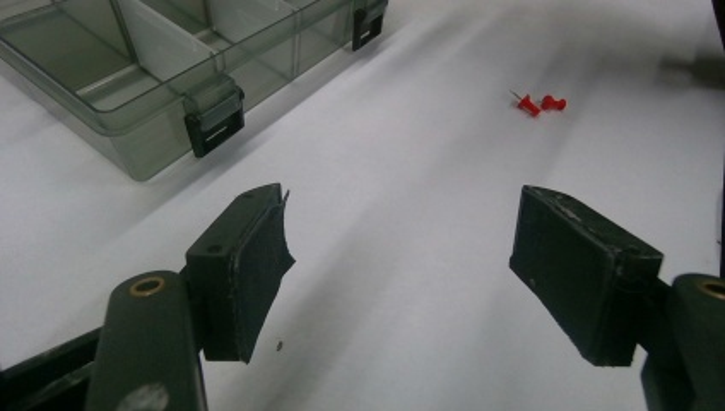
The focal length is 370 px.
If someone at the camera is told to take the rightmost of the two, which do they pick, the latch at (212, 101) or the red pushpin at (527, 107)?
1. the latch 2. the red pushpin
2
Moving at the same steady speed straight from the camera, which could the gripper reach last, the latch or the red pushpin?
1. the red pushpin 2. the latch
1
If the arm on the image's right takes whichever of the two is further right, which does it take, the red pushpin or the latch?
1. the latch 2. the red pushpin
2
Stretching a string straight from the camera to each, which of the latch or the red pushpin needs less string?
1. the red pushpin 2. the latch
2
